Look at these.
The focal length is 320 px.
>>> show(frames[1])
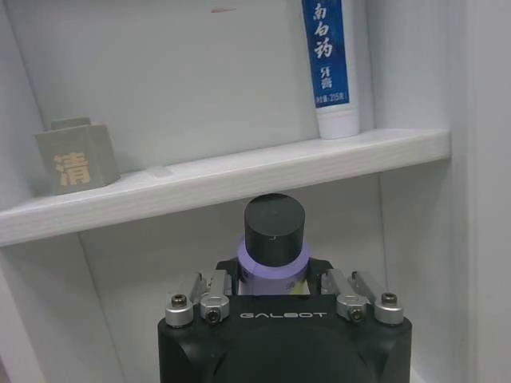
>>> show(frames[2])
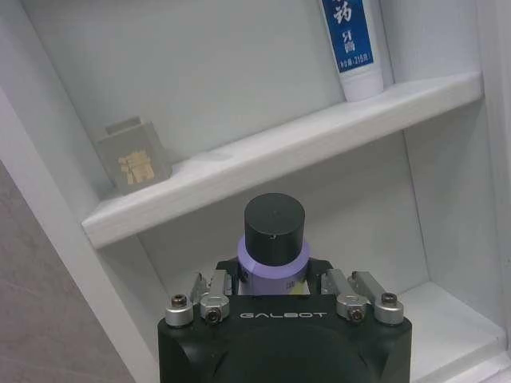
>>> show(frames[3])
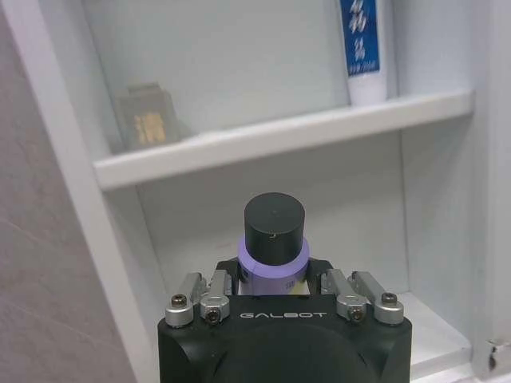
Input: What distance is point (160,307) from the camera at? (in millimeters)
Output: 276
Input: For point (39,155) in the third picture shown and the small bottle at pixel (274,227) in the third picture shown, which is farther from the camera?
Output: point (39,155) in the third picture shown
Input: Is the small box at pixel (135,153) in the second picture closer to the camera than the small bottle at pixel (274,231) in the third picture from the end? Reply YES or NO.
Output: NO
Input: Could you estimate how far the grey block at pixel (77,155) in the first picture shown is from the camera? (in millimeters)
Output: 192
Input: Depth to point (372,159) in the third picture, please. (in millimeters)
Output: 323
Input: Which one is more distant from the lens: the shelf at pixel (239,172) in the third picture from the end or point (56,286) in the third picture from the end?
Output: point (56,286) in the third picture from the end
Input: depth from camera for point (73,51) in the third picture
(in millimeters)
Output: 201
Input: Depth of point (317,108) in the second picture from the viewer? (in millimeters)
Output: 276
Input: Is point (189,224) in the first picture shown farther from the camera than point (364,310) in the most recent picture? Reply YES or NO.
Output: YES
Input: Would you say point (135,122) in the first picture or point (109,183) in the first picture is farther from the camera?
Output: point (135,122) in the first picture
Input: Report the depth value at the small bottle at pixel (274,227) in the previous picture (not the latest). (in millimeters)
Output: 172
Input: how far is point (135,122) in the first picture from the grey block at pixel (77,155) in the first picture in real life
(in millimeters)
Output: 61
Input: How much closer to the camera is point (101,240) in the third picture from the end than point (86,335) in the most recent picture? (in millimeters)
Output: 56
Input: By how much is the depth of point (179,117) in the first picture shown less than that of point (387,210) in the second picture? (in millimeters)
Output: 78
